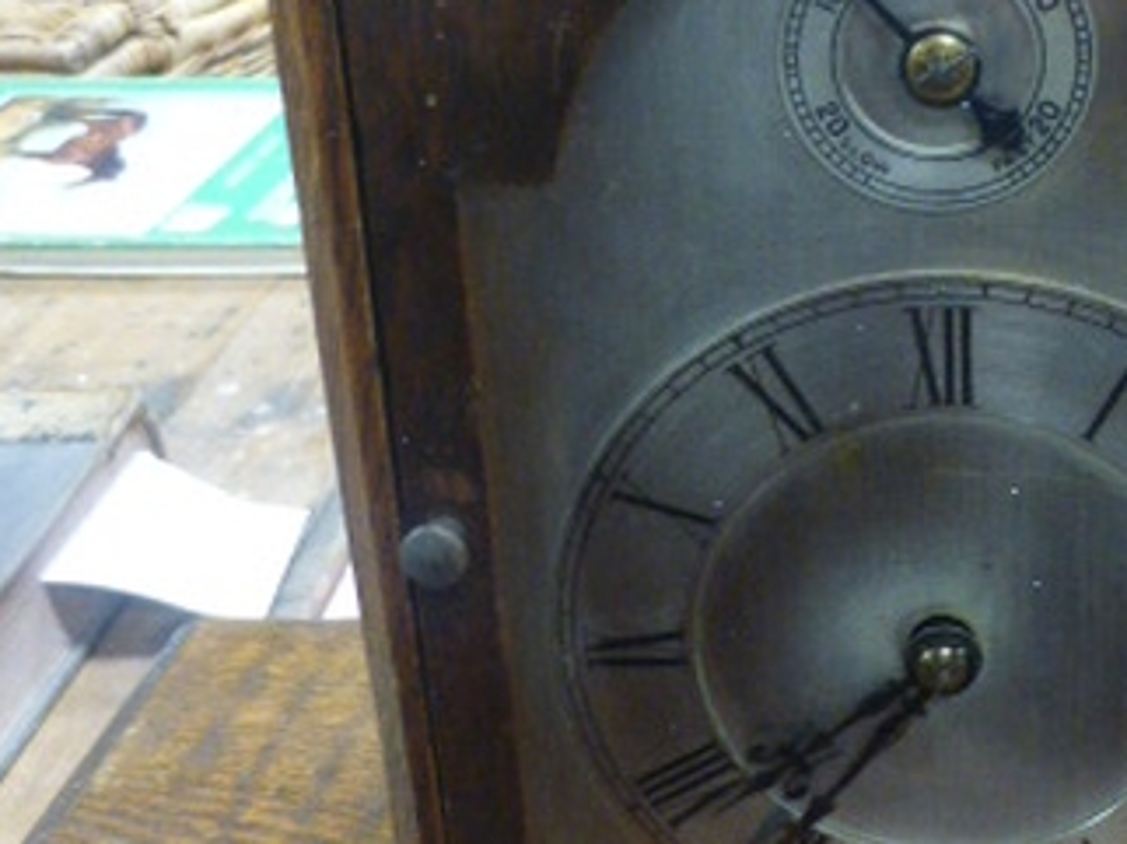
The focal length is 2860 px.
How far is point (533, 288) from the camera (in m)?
0.442
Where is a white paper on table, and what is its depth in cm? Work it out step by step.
Location: (180, 544)
Edge pixels: (71, 534), (292, 551)
Size in pixels = √((292 − 71)² + (551 − 534)²) = 222 px
Physical size ≈ 5.4 cm
Distance = focal length × physical size / size in pixels = 2860 × 5.4 / 222 = 69.6 cm
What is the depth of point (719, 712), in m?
0.466
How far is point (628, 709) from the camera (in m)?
0.465
